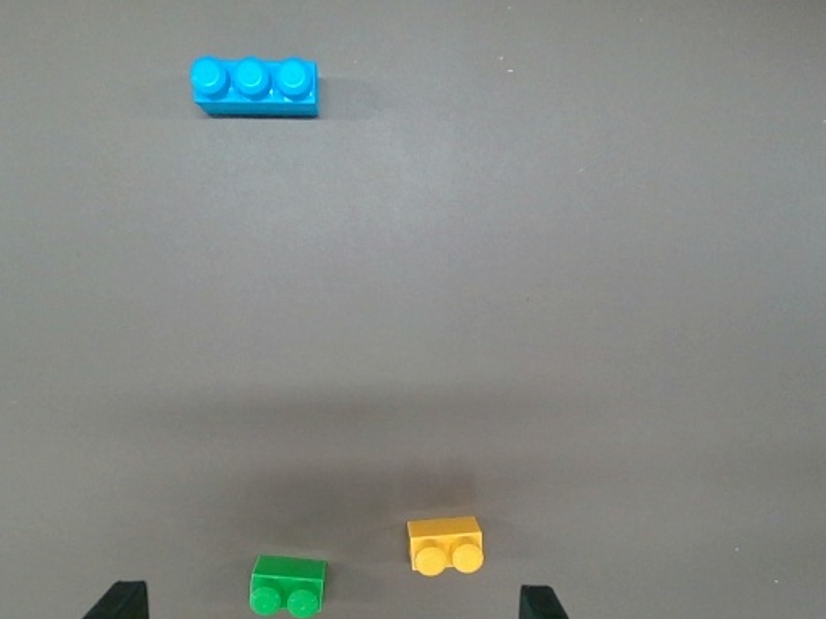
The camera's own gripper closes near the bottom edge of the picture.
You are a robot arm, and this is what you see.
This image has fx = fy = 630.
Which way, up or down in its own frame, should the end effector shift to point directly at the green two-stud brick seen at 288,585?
down
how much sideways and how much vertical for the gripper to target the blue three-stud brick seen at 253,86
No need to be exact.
left: 3 inches, up: 9 inches
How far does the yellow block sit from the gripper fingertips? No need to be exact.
16 inches
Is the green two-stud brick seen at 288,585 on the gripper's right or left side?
left
